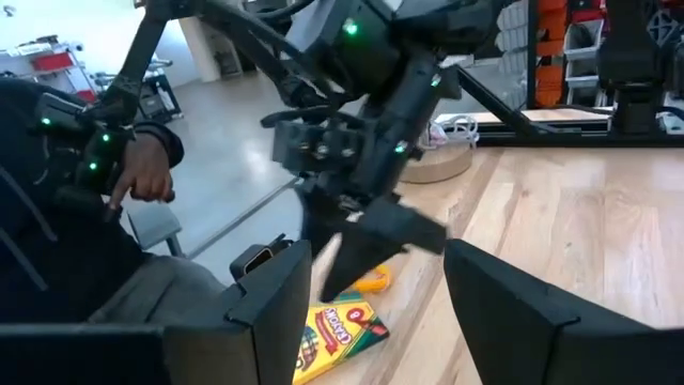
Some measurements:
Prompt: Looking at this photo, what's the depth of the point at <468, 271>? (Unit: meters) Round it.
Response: 0.09 m

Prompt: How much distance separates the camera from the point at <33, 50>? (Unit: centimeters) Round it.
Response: 379 cm

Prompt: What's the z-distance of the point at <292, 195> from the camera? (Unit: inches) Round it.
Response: 108 in

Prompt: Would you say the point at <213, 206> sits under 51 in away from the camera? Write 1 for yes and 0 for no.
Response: 0

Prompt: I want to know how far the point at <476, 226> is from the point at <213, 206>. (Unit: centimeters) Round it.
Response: 278 cm

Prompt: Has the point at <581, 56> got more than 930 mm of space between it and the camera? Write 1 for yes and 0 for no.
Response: 1

